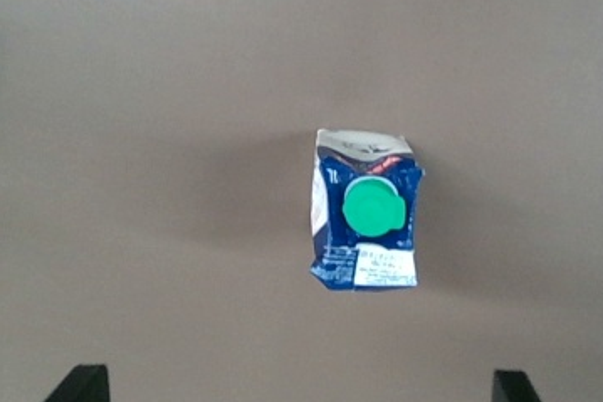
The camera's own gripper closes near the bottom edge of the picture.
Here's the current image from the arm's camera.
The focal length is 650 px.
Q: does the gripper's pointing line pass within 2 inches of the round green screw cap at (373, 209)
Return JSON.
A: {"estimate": true}
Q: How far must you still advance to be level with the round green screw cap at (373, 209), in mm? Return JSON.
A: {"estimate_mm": 206}
